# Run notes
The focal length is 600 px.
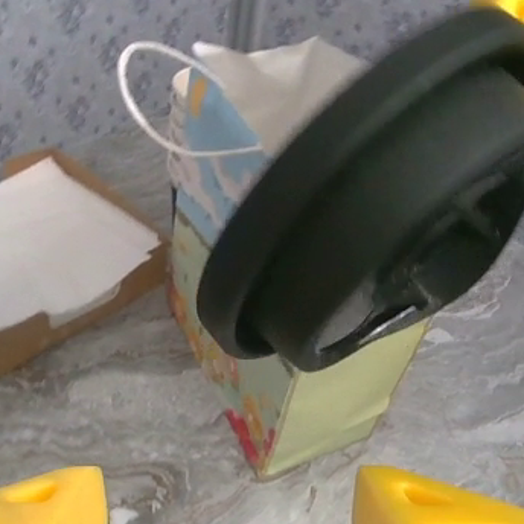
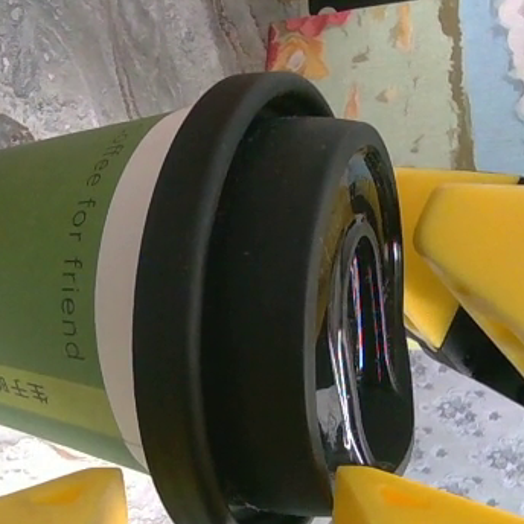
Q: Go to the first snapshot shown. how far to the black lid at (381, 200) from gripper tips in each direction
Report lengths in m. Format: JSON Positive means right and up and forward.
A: {"right_m": 0.023, "up_m": 0.042, "forward_m": 0.021}
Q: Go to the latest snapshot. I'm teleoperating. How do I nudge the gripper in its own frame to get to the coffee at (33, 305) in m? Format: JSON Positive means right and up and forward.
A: {"right_m": -0.035, "up_m": 0.021, "forward_m": 0.024}
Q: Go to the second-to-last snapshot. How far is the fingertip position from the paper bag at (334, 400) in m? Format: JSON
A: {"estimate_m": 0.345}
